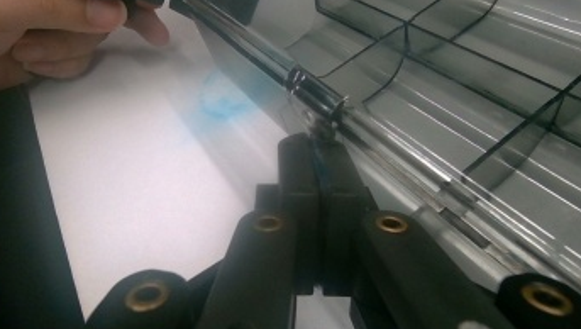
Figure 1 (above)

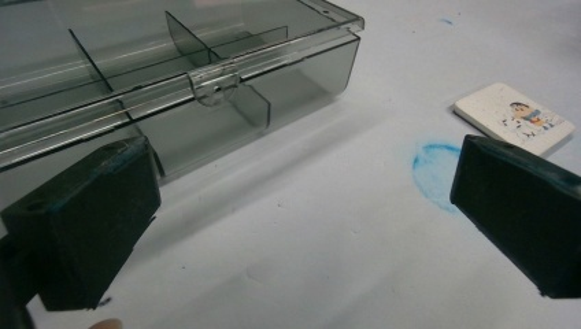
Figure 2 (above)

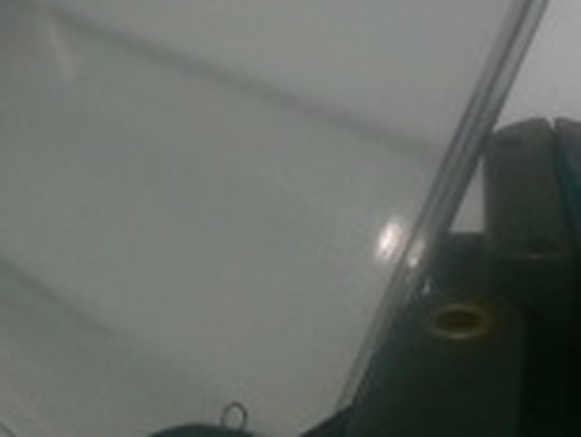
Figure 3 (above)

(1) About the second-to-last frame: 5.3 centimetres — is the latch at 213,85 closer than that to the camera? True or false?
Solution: false
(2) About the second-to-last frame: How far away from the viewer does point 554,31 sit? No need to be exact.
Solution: Point 554,31 sits about 30 centimetres away.
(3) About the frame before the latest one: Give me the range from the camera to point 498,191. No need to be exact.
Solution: Maybe 7 centimetres.
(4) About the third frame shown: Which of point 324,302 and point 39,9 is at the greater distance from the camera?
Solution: It would be point 39,9.
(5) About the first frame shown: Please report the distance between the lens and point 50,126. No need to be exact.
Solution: Around 20 centimetres.
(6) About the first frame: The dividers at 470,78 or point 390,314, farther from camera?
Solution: The dividers at 470,78 is deeper.
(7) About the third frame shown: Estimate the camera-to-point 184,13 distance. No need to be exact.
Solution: About 22 centimetres from the camera.
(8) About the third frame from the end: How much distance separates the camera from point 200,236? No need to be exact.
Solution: Its depth is about 14 centimetres.
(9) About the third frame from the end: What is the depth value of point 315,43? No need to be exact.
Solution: 19 centimetres.
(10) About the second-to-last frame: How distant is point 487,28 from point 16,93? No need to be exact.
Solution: Somewhere around 39 centimetres.
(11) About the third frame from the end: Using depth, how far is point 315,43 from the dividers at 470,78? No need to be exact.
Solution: Close to 8 centimetres.
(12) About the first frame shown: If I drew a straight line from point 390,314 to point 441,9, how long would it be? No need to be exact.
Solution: ~15 centimetres
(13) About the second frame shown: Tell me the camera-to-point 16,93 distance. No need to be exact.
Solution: Somewhere near 18 centimetres.
